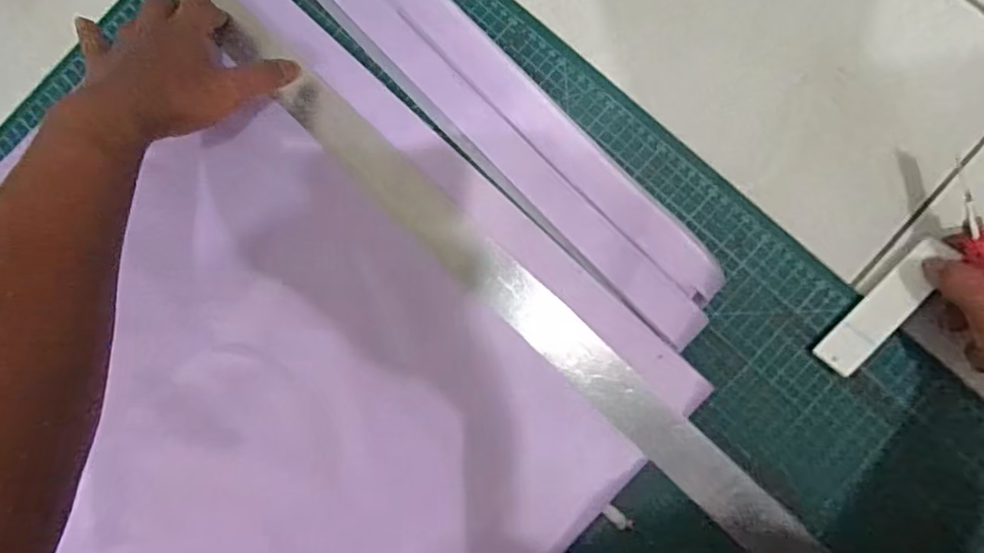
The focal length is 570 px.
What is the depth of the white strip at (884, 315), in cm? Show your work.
Edge pixels: (947, 245), (827, 366)
Actual size ≈ 11.8 cm
Size in pixels = sqrt((947 - 827)^2 + (366 - 245)^2) = 170 px
Depth = focal length * actual size / size in pixels = 570 * 11.8 / 170 = 39.6 cm
